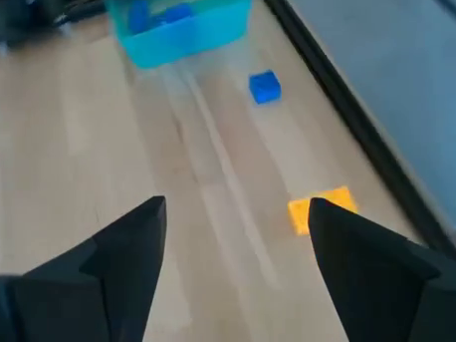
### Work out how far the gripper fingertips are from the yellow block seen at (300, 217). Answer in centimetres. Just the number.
24.4

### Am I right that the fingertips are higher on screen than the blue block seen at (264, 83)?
no

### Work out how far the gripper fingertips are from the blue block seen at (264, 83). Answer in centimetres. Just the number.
33.4

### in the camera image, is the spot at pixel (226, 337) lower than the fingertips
yes

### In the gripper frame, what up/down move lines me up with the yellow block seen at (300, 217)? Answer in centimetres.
down: 11.6

